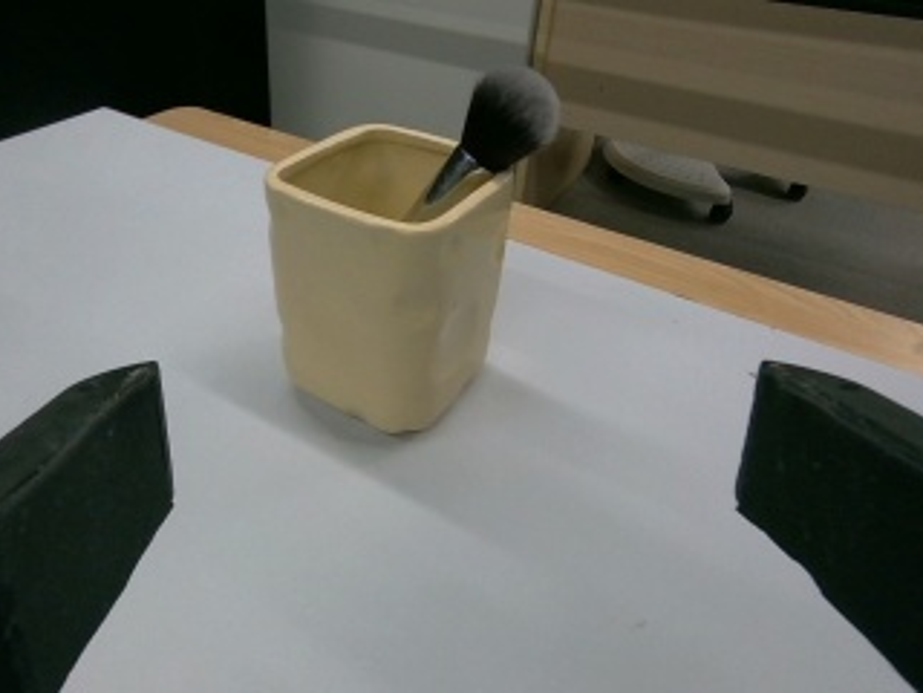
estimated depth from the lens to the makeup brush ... 9.3 in
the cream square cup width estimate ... 3.9 in
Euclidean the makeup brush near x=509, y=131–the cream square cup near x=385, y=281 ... 2.9 in
